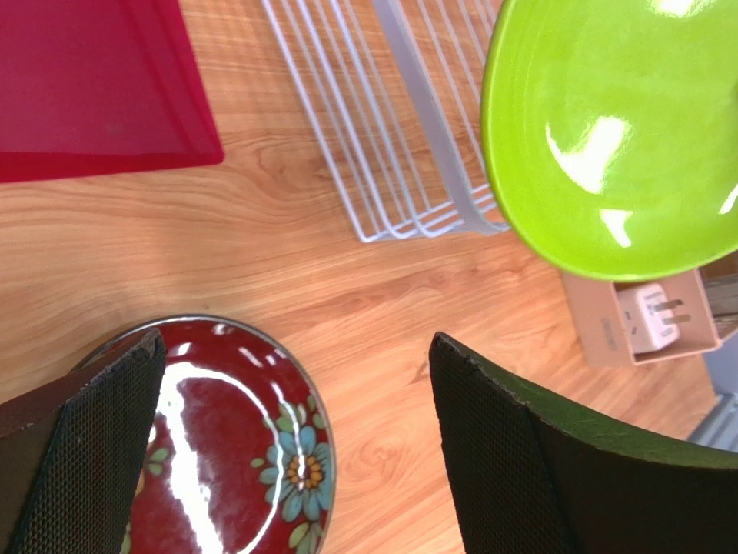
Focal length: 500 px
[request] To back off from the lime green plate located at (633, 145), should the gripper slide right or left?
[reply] left
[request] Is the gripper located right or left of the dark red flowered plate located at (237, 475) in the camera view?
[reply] right
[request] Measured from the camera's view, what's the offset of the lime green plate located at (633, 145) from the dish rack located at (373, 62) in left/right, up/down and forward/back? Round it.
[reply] 6 centimetres to the right / 12 centimetres down / 22 centimetres back
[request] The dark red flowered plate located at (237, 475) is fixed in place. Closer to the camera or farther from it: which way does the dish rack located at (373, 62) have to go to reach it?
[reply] closer
